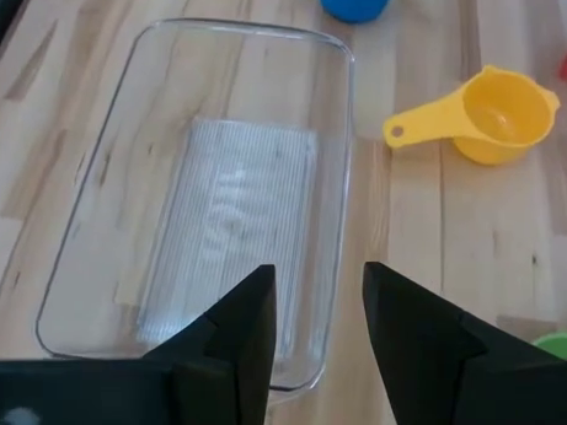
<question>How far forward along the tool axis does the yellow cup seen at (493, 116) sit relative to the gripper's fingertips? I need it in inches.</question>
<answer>Around 10.8 in.</answer>
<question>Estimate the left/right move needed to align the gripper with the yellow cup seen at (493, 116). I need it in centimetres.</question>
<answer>Right 18.1 cm.</answer>
